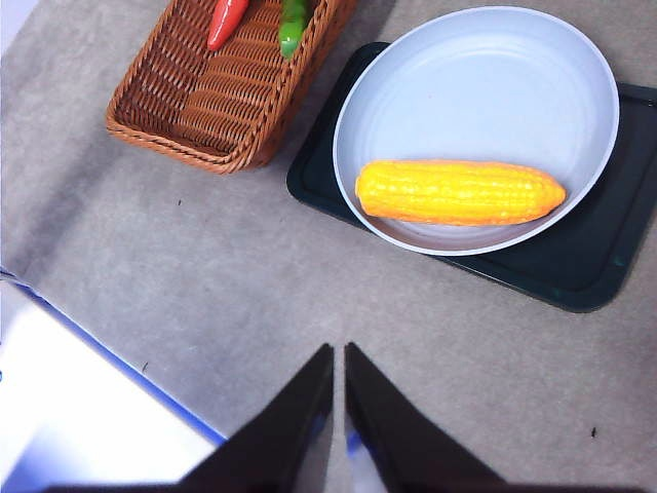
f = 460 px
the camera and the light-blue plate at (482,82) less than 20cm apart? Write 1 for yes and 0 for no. 0
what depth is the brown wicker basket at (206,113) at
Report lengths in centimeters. 47.1cm
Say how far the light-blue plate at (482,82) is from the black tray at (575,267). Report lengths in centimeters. 16.0cm
